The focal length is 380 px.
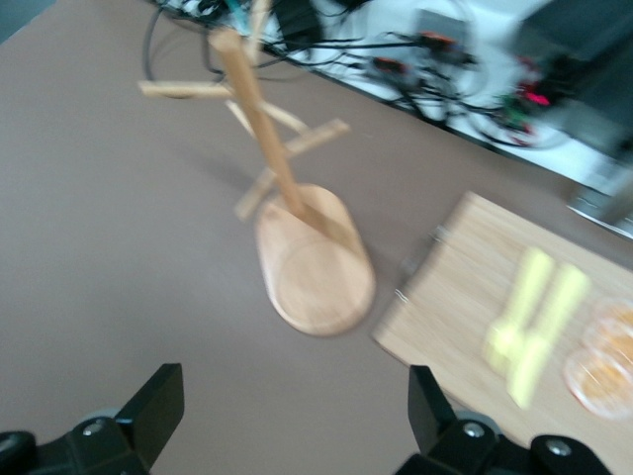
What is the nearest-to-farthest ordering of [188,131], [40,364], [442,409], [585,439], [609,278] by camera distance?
[442,409], [585,439], [609,278], [40,364], [188,131]

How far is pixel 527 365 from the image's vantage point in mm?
419

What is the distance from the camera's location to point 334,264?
0.511 metres

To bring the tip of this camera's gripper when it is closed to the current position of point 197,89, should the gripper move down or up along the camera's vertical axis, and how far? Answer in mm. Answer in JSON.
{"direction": "up", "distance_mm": 197}

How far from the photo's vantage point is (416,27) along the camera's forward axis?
631 mm

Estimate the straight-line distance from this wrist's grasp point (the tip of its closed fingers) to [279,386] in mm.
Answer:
326

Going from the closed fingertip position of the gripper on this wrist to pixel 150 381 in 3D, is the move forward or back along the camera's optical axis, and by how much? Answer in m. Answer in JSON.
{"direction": "back", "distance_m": 0.032}

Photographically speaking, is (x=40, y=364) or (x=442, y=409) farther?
(x=40, y=364)

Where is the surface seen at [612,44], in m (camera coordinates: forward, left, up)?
(0.544, -0.418, 0.282)

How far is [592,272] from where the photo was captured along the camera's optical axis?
451 mm

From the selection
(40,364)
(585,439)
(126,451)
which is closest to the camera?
(126,451)

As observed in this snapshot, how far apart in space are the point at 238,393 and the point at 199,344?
84mm

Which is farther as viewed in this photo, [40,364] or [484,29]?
[484,29]

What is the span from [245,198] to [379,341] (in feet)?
0.951

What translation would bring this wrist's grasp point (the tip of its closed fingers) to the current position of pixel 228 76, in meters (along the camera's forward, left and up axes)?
(0.162, 0.067, 0.203)

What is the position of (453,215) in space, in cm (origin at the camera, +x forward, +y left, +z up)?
(52.5, -18.3, 3.6)

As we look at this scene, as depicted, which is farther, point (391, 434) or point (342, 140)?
point (342, 140)

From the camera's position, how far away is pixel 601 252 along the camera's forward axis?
1.545 feet

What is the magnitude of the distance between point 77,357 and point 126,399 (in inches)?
3.90

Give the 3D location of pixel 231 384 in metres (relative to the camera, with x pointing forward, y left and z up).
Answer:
(0.477, 0.109, -0.178)

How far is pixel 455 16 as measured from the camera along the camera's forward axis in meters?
0.603

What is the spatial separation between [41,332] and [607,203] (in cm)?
77.0

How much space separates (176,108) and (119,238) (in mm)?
261

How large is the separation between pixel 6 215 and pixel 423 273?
0.682m

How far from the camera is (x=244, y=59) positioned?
31.1cm

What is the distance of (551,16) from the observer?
57.7cm

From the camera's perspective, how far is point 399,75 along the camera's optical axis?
2.009 feet
